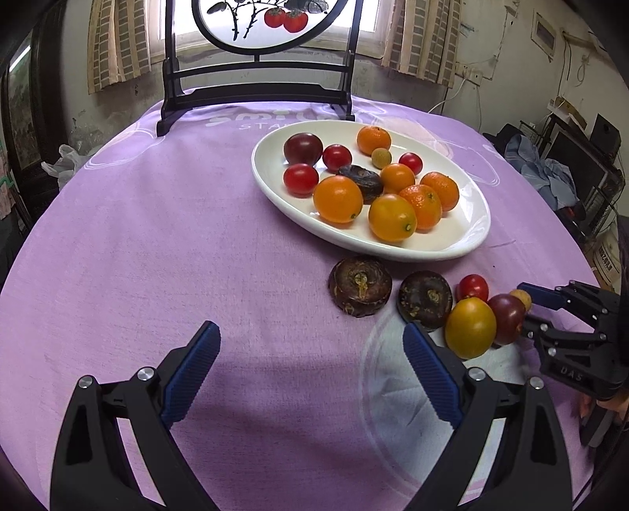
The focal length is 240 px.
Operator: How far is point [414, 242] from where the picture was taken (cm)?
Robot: 19.2 cm
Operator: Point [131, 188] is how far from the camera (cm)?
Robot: 21.2 cm
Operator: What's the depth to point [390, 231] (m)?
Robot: 0.167 m
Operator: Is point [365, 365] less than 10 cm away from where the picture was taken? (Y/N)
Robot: N
